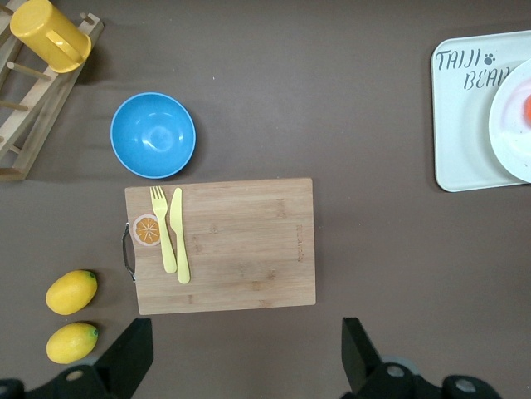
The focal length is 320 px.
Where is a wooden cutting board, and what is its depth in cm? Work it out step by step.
Pixel: (250, 229)
Opposite edges: (134, 251), (313, 241)
Apparent span = √((313 - 134)² + (251 - 241)²) = 179 px
Real span ≈ 32.1 cm
Distance from the camera = focal length · real span / apparent span = 320 · 32.1 / 179 = 57.4 cm
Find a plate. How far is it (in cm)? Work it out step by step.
Pixel: (509, 128)
Opposite edges: (509, 75), (509, 172)
Apparent span = 172 - 75 = 97 px
Real span ≈ 17.1 cm
Distance from the camera = focal length · real span / apparent span = 320 · 17.1 / 97 = 56.4 cm
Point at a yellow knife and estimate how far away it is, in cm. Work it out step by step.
Pixel: (176, 211)
Opposite edges: (174, 191), (183, 283)
Apparent span = √((183 - 174)² + (283 - 191)²) = 92 px
Real span ≈ 16.6 cm
Distance from the camera = focal length · real span / apparent span = 320 · 16.6 / 92 = 57.7 cm
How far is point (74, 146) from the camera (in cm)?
55.9
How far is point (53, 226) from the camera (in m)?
0.576
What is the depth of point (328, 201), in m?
0.588
